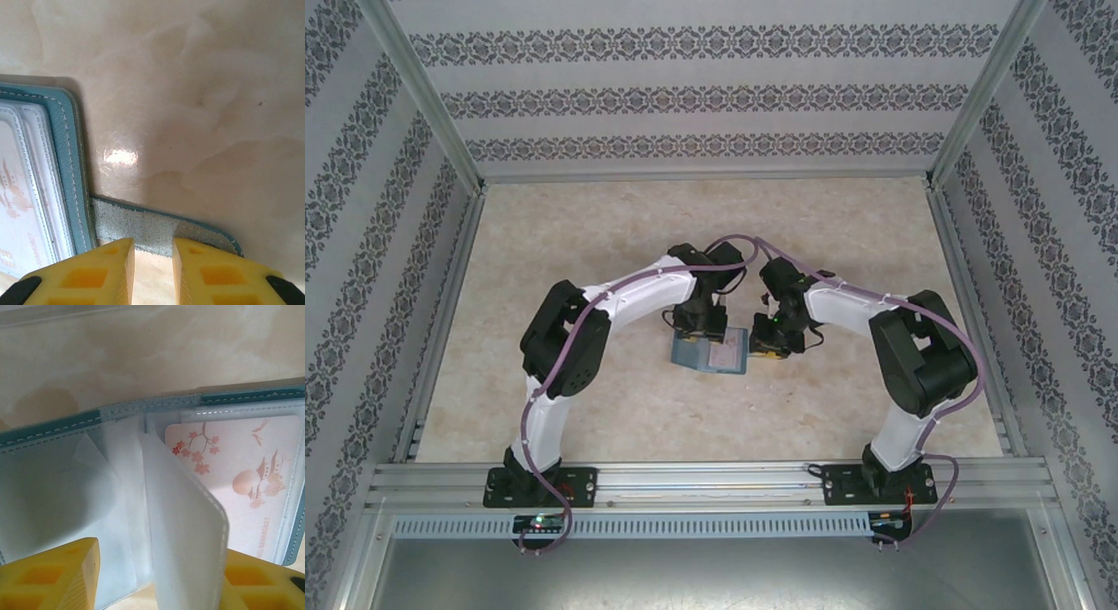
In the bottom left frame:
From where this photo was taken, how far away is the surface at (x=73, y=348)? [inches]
roughly 3.5 in
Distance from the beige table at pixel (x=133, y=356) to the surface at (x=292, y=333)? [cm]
roughly 6.1 cm
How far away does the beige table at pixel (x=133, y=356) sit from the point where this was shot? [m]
roughly 0.094 m
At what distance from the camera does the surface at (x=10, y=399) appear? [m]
roughly 0.095 m
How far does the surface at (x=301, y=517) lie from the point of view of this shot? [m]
roughly 0.132 m
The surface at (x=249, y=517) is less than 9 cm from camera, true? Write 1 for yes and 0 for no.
0
